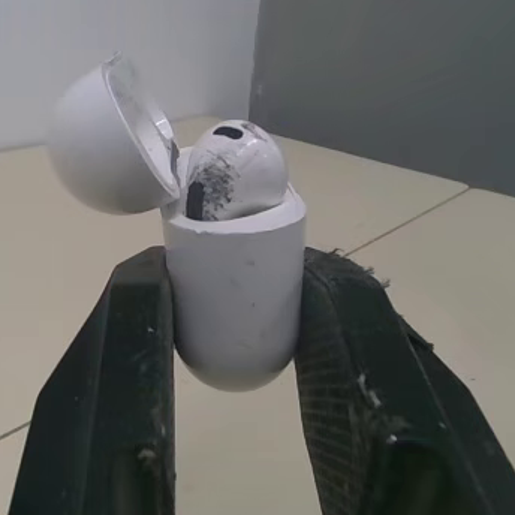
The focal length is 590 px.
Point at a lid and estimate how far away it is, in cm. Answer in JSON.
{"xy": [114, 153], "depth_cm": 7.3}
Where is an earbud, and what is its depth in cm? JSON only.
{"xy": [237, 178], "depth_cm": 7.7}
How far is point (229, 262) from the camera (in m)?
0.08
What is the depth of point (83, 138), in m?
0.07
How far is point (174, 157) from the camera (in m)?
0.08
